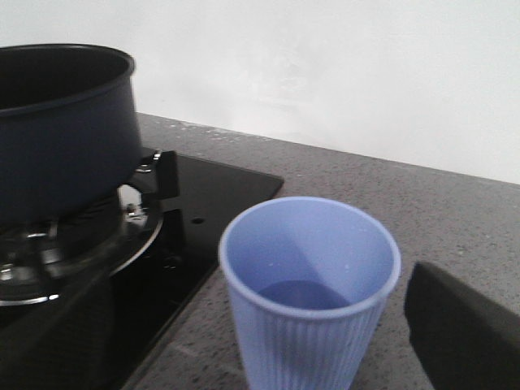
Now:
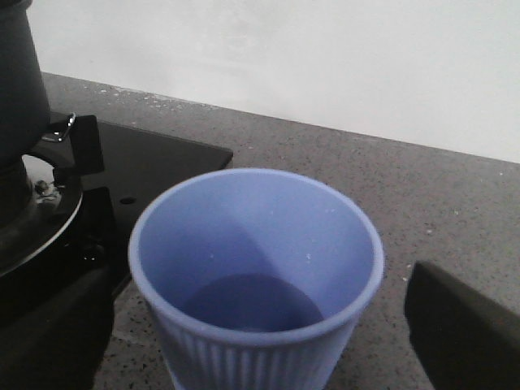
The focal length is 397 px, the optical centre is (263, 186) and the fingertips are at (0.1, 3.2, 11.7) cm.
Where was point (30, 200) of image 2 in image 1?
[123, 219]
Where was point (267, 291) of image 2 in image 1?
[314, 294]
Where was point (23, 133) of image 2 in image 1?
[124, 167]
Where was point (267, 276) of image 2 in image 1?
[314, 282]
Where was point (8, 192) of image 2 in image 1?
[108, 213]
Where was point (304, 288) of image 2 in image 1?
[342, 292]
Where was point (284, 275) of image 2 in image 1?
[327, 281]
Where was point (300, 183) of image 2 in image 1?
[340, 208]
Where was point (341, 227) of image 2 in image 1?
[371, 243]
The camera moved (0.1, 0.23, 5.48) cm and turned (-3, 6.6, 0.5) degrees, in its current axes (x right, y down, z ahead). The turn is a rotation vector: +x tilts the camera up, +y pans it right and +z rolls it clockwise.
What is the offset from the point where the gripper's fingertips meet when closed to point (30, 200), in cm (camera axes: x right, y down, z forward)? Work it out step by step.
Match in image 1: (123, 219)
Lens distortion: small
With the camera's turn undone = (123, 219) rotated by (3, -6.6, -0.5) degrees = (70, 201)
Parallax in x = 70 - 30 = 40 px
Pixels from centre = 70 - 263 = -193 px
Depth = (focal length * move right - pixels from centre * move ahead) / parallax = (397 * 0.1 - (-193) * 5.48) / 40 = (39.7 - (-1057.64)) / 40 = 1097.34 / 40 = 27.4 cm
Right of the camera ≈ -15.8 cm
Down from the camera ≈ 0.9 cm
From the fingertips = (right, down, depth) - fingertips = (-15.8, 0.9, 27.4) - (0.1, 3.2, 11.7) = (-15.9, -2.3, 15.7) cm
Between the fingers? no
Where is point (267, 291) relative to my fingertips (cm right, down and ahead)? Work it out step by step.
Match in image 1: (314, 294)
Lens distortion: small
With the camera's turn undone = (314, 294) rotated by (3, -6.6, -0.5) degrees = (268, 271)
Parallax in y = 271 - 291 = -20 px
Pixels from centre = 271 - 186 = 85 px
Depth = (focal length * move down - pixels from centre * move ahead) / parallax = (397 * 0.23 - 85 * 5.48) / (-20) = (91.31 - 465.8) / (-20) = -374.49 / (-20) = 18.7 cm
Right of the camera = (x - centre x) * depth / focal length = (267 - 263) * 18.7 / 397 = 0.2 cm
Down from the camera = (y - centre y) * depth / focal length = (291 - 186) * 18.7 / 397 = 4.9 cm
From the fingertips = (right, down, depth) - fingertips = (0.2, 4.9, 18.7) - (0.1, 3.2, 11.7) = (0.1, 1.7, 7.0) cm
Between the fingers? no
